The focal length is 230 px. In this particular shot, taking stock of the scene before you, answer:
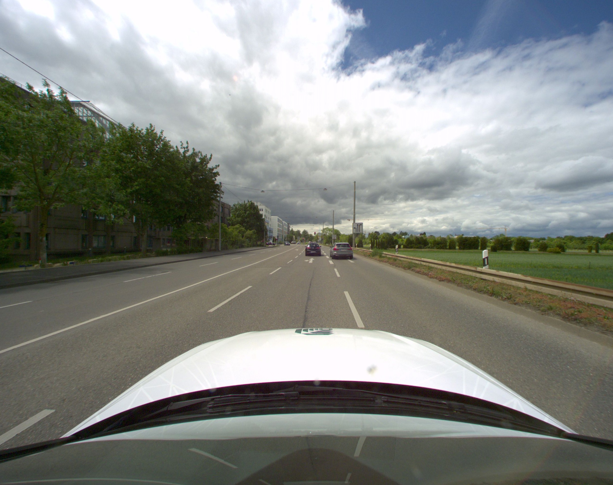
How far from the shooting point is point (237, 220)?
6031cm

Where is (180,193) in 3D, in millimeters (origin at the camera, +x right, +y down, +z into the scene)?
(-14863, -5365, 26152)

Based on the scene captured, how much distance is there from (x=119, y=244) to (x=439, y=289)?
132ft

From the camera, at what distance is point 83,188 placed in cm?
1319

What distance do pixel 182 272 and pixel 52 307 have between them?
21.6ft

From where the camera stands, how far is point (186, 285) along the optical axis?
27.1 feet

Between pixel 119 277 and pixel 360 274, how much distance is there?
11.0 metres

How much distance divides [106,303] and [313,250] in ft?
62.9

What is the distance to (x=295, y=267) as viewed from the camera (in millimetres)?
13871

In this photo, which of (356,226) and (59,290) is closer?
(59,290)

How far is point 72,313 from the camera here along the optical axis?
507cm

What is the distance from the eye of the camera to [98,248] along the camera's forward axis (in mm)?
29380

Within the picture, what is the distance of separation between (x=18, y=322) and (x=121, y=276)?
24.4 feet

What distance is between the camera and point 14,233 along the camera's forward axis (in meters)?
11.3

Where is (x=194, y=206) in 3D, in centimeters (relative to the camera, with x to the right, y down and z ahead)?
(-1494, -443, 2958)

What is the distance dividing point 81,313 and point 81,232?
3140cm

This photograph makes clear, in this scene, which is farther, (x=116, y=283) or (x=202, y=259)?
(x=202, y=259)

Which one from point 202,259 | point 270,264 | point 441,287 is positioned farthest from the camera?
point 202,259

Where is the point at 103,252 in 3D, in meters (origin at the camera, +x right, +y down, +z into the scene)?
(-27.06, 1.47, 29.94)

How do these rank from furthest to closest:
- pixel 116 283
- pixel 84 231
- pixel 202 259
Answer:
pixel 84 231 → pixel 202 259 → pixel 116 283

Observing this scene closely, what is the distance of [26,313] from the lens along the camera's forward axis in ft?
16.9

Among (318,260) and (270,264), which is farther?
(318,260)

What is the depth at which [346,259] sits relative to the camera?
64.4ft
